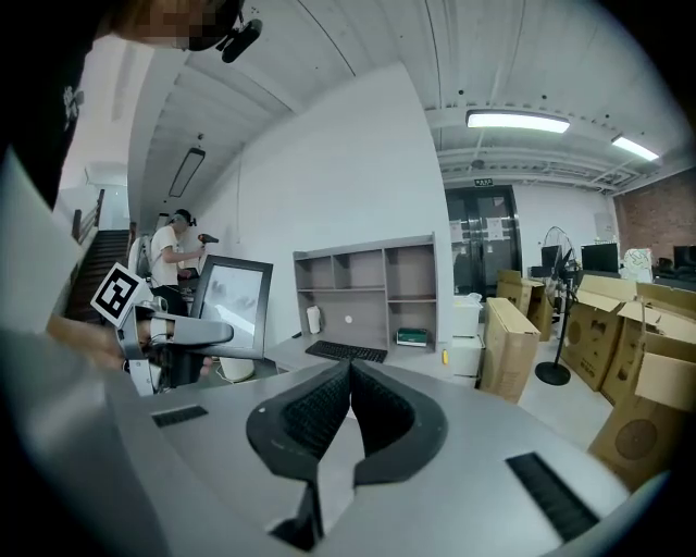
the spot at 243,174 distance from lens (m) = 1.532
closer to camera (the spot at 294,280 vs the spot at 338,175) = spot at 338,175
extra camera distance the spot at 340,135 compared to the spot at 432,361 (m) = 0.306
